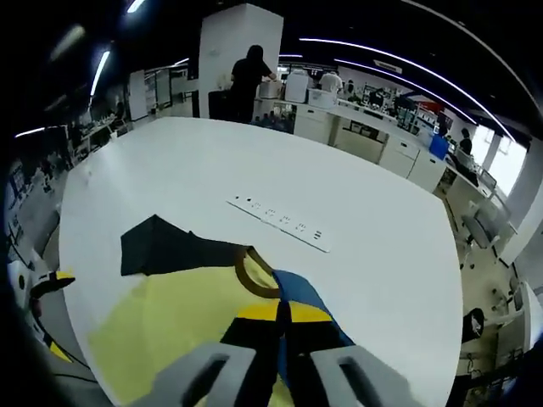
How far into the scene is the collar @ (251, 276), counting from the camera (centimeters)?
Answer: 30.8
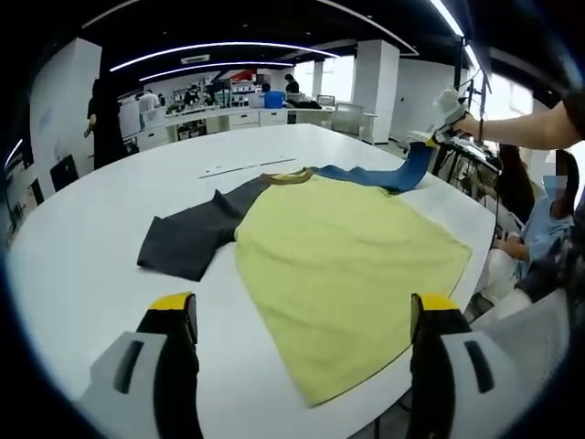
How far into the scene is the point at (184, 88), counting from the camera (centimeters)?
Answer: 394.4
